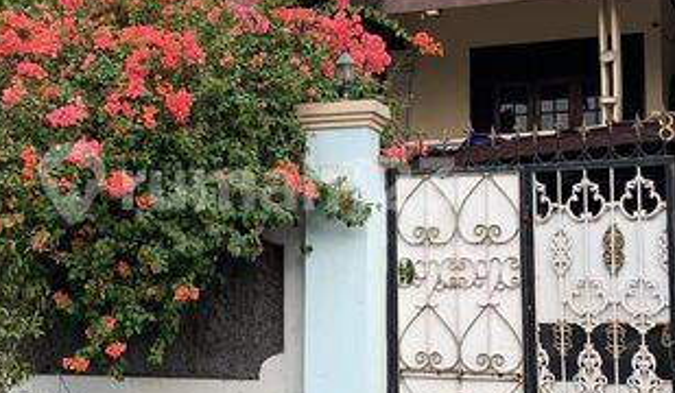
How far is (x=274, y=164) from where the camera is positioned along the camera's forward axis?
654cm

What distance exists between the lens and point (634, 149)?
732 cm

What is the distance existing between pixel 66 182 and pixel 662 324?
316 centimetres

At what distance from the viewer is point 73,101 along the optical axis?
20.3 feet

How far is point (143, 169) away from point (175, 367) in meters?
1.33

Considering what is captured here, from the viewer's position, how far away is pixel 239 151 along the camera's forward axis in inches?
251

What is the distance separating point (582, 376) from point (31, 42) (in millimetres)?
3428

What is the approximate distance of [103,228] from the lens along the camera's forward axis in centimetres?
636

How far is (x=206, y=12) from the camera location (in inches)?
267

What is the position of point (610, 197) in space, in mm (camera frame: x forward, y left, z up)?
(6491, -1440, -5)

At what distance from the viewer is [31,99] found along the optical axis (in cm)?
626

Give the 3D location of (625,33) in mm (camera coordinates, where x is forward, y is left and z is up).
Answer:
(12474, -2924, 1660)

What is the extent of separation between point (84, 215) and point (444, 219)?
1.99 meters

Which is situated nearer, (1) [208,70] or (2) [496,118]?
(1) [208,70]

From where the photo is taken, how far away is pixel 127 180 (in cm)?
603

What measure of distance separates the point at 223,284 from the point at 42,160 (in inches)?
52.8

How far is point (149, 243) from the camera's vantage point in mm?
6344

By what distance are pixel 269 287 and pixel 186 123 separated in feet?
3.73

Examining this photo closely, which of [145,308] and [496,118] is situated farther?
[496,118]

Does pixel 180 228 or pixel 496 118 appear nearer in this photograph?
pixel 180 228

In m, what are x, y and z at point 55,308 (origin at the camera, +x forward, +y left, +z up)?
(6.89, 1.64, -0.65)
